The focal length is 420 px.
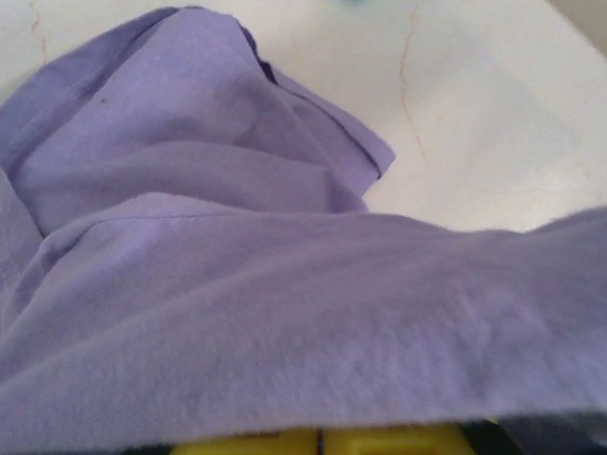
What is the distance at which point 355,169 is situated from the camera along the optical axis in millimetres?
282

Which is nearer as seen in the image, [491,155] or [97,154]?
[97,154]

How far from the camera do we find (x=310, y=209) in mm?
218

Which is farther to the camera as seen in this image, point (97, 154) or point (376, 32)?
point (376, 32)

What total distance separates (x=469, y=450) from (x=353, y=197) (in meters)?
0.19

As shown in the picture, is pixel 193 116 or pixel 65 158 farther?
pixel 193 116

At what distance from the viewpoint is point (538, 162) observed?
357mm

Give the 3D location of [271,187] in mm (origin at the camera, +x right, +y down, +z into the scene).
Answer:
(-16, -20, 211)

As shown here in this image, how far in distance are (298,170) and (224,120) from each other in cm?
5.0

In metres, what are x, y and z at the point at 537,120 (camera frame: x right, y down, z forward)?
(0.217, -0.100, 0.380)

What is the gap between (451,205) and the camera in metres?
0.31

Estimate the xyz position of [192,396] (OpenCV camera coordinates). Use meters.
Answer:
(-0.016, 0.024, 0.061)

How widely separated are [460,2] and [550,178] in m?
0.20

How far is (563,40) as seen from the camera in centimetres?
44.6

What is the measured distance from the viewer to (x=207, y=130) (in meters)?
0.22

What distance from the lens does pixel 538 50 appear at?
42.3cm

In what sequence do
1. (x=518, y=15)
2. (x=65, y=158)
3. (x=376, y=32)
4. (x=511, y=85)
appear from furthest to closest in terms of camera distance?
(x=518, y=15) → (x=511, y=85) → (x=376, y=32) → (x=65, y=158)

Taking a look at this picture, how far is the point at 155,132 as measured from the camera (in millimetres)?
207

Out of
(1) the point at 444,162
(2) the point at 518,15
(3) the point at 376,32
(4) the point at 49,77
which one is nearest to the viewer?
(4) the point at 49,77

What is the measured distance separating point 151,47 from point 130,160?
7.3 centimetres

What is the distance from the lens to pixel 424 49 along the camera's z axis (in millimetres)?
366

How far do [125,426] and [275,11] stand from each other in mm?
330

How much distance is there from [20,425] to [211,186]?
5.29 inches
